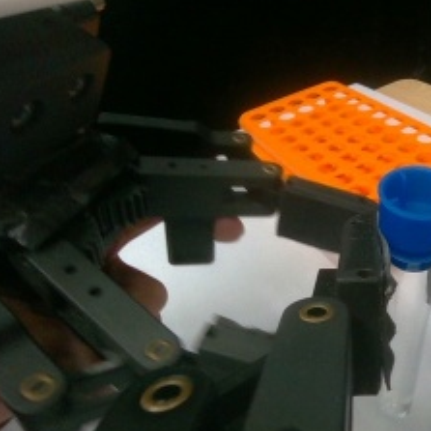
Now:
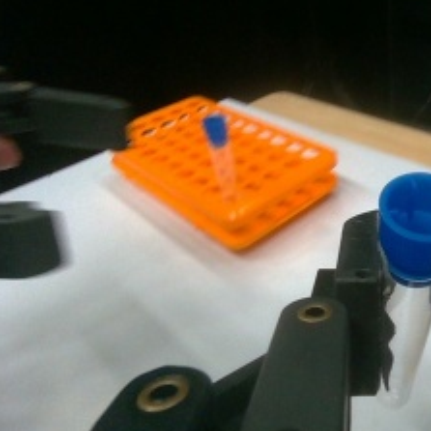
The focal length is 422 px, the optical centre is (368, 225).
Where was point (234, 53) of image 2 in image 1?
[352, 31]
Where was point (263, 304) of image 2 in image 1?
hidden
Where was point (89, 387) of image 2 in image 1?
hidden
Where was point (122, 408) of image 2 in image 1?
on the gripper
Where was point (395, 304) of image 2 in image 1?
moved
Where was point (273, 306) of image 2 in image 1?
hidden
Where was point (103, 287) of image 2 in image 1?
[237, 278]
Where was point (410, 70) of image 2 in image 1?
out of view
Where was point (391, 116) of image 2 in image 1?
out of view
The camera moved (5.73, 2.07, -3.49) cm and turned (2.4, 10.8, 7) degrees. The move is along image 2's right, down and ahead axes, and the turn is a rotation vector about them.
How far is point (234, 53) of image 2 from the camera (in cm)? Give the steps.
Same point in image 1: (352, 31)
Lens distortion: small
With the camera's turn undone = (352, 31) rotated by (-2.4, -10.8, -7) degrees = (249, 55)
Disparity in x = 249 - 234 = 15 px
Pixels from centre = 249 - 368 = -119 px
Depth = (focal length × move right - pixels from centre × move ahead) / disparity = (422 × 5.73 - (-119) × (-3.49)) / 15 = (2418.06 - 415.31) / 15 = 2002.75 / 15 = 133.5 cm
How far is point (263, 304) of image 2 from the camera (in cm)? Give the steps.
Same point in image 1: hidden, so can't triangulate
Depth ≈ 30.8 cm
